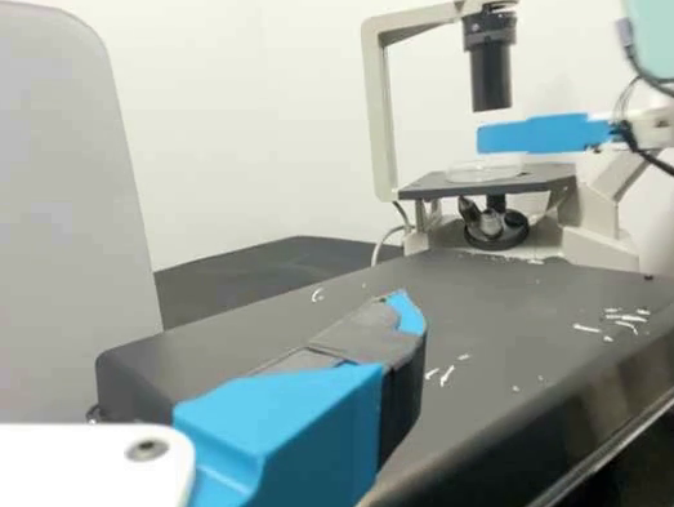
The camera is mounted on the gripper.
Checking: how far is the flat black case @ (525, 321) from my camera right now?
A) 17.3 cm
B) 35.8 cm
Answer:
B)
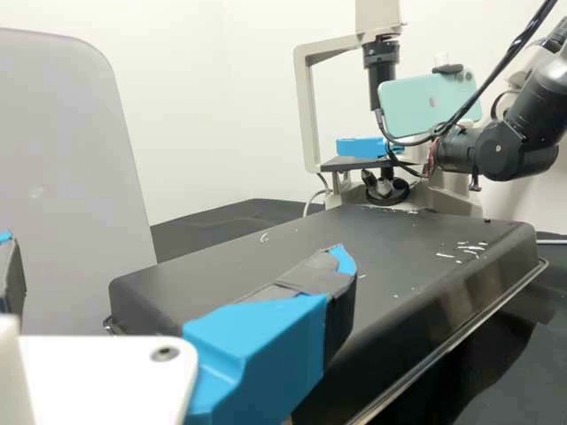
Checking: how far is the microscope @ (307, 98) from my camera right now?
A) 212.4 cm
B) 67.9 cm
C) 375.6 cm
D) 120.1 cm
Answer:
B)
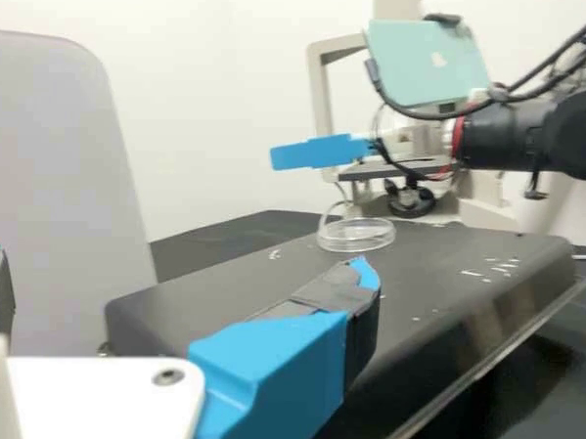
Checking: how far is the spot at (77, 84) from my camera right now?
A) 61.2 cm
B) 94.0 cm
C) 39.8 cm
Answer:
C)
